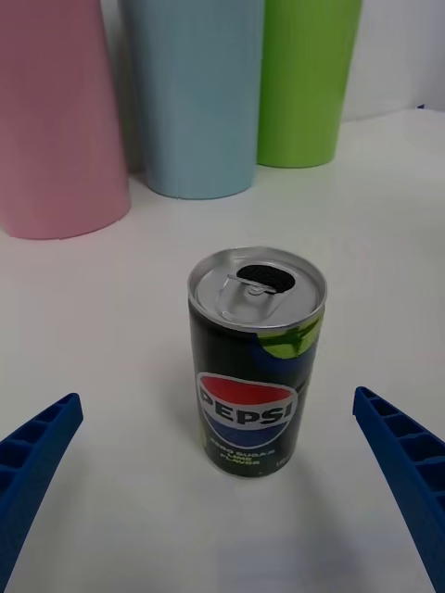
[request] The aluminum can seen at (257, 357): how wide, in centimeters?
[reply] 4.8 cm
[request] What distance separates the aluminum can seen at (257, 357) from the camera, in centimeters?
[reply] 12.5 cm
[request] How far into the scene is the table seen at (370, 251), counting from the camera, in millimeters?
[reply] 345 mm
